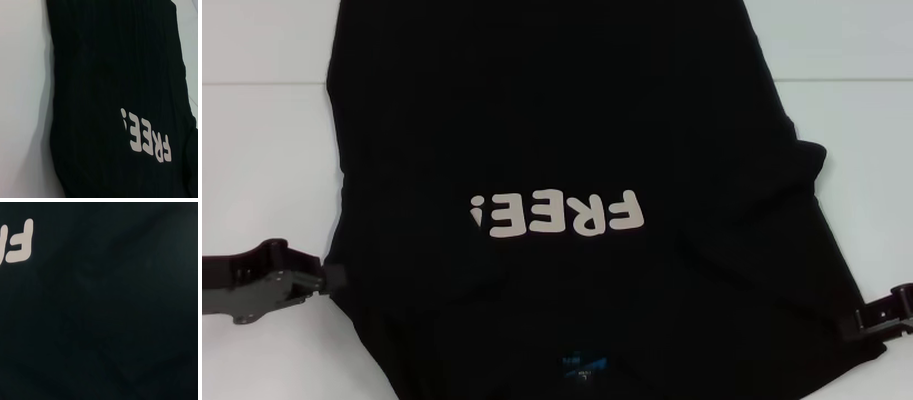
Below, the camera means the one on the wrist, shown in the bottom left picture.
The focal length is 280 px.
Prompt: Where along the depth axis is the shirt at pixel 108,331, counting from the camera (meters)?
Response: I'd estimate 0.237 meters.

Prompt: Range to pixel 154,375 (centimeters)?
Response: 21.4 centimeters.

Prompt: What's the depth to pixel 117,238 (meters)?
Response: Somewhere near 0.249 meters.

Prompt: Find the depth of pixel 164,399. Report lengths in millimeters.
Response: 208 millimeters from the camera.

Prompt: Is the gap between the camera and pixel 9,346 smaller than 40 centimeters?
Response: yes

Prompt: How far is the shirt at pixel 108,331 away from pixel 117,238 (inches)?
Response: Best guess: 3.2 inches.

